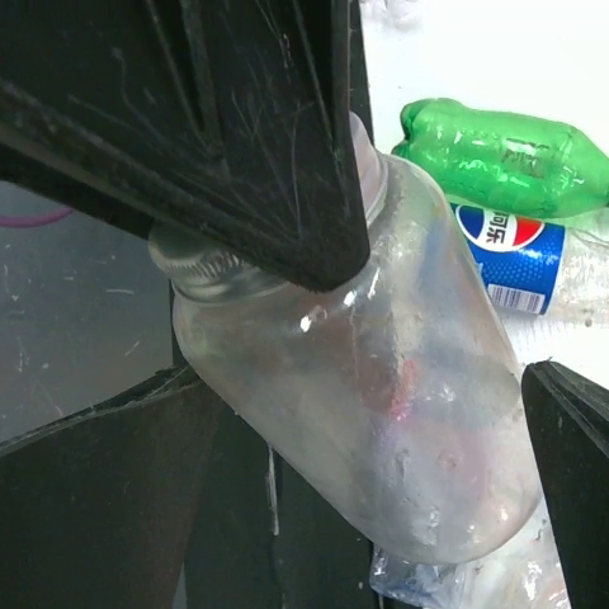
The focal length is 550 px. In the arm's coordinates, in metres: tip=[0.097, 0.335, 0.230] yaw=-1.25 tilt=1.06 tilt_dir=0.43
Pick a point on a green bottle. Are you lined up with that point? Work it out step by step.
Green bottle: pixel (510, 161)
Where the gripper would land if lowered straight down: (370, 371)
Gap right in the image ~ 0.050 m
Gap up in the image ~ 0.132 m
Image right, in the arm's axes = (cos(yaw), sin(yaw)) = (cos(-1.25), sin(-1.25)) = (0.315, -0.949)
Image up, in the arm's axes = (-sin(yaw), cos(yaw)) = (0.949, 0.315)
Move = gap right * image right + gap up * image up = 0.050 * (0.315, -0.949) + 0.132 * (0.949, 0.315) = (0.141, -0.006) m
New position = tip + move = (0.097, 0.335) + (0.141, -0.006) = (0.238, 0.329) m
Distance to move = sqrt(0.141**2 + (-0.006)**2) = 0.141 m
Lined up (within 0.02 m)? 0.141 >= 0.02, so no
